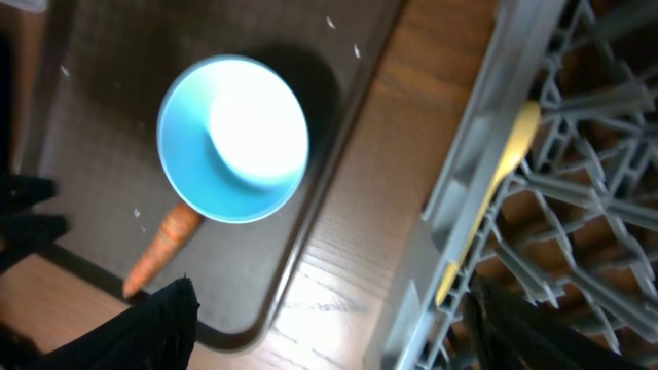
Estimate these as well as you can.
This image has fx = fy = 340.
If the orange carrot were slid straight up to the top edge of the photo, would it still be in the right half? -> No.
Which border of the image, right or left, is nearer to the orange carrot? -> Left.
